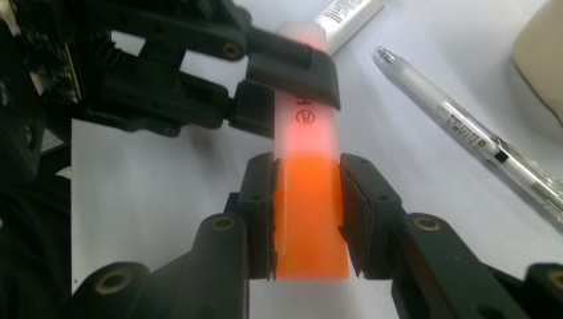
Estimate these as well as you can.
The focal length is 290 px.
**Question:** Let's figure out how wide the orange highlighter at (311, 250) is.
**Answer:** 1.8 cm

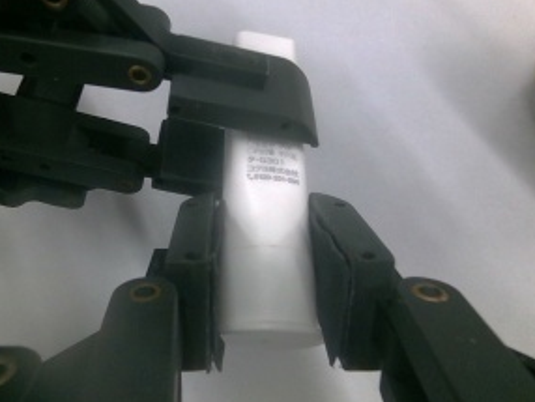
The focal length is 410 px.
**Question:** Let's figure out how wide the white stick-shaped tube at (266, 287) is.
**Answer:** 1.6 cm

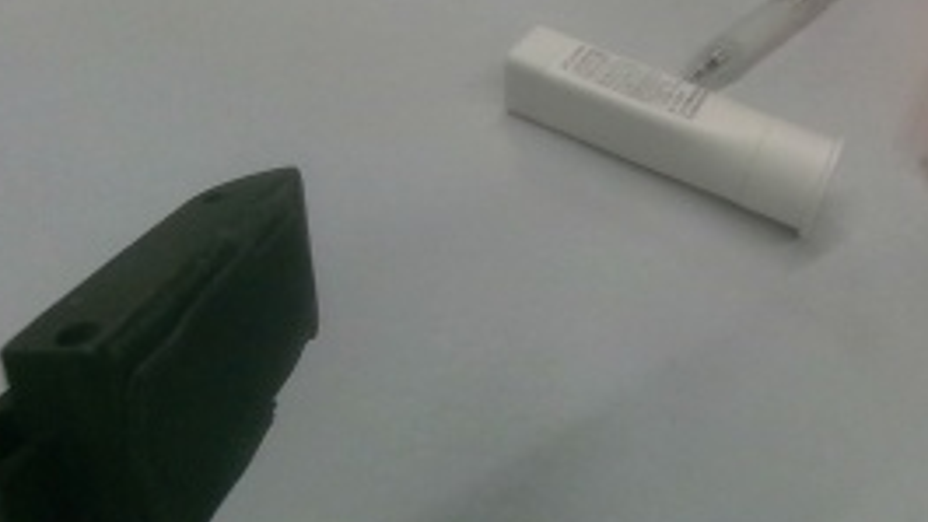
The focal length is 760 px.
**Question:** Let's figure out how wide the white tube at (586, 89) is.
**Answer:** 2.4 cm

